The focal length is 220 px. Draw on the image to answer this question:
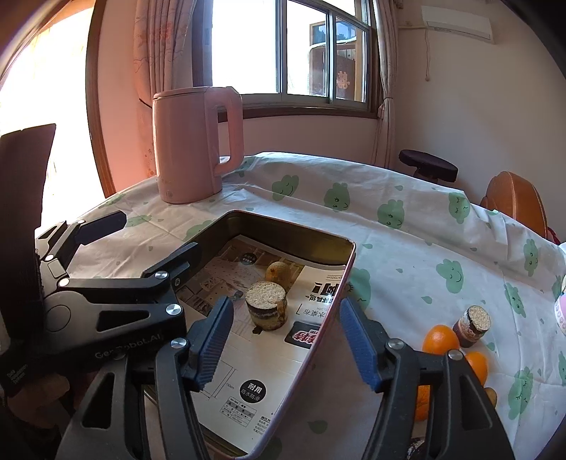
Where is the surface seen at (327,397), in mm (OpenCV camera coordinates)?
(30, 109, 125)

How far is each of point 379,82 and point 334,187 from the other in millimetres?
2118

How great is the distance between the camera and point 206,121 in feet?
1.021

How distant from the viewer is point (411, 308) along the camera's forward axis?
0.602 feet

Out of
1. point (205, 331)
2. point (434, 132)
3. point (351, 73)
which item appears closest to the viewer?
point (205, 331)

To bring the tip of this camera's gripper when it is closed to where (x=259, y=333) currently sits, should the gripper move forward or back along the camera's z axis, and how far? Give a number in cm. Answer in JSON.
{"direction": "forward", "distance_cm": 4.0}

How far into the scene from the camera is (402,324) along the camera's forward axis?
0.170 meters

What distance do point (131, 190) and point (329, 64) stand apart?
1.736 m

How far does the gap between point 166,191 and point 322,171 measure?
292 millimetres

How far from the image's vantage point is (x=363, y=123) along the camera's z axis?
1.714 metres

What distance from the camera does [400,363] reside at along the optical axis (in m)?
0.063

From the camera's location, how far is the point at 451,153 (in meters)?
1.604

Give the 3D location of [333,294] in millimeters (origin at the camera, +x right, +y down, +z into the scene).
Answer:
(44, 47, 193)

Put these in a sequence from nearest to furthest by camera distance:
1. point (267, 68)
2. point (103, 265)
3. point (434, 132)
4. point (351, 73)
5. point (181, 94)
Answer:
point (103, 265) → point (181, 94) → point (267, 68) → point (351, 73) → point (434, 132)

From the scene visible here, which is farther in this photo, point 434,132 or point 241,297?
point 434,132

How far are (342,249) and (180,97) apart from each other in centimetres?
33.9

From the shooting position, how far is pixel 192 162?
1.116 feet

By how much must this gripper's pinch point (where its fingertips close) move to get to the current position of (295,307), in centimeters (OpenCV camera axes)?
(0.8, 2.1, 6.0)

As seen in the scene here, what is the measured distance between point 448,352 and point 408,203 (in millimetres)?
279

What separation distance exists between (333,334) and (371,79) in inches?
92.75

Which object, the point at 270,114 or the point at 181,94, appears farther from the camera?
the point at 270,114

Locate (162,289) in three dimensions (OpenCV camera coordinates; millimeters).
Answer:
(-60, 23, 93)

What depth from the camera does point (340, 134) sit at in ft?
5.260

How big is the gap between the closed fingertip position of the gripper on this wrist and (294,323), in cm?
5.6

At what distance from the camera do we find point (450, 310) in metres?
0.175

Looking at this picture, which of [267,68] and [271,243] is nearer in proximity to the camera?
[271,243]

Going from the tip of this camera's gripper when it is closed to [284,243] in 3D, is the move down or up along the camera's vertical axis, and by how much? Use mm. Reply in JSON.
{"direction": "up", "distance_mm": 36}
